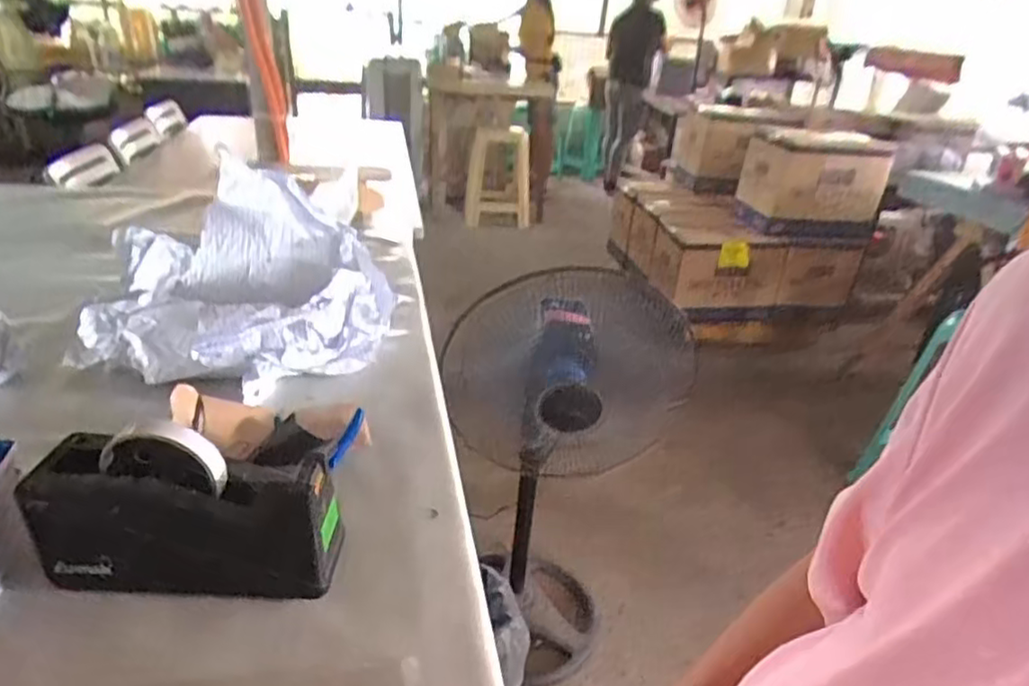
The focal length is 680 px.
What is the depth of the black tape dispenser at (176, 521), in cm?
50.3
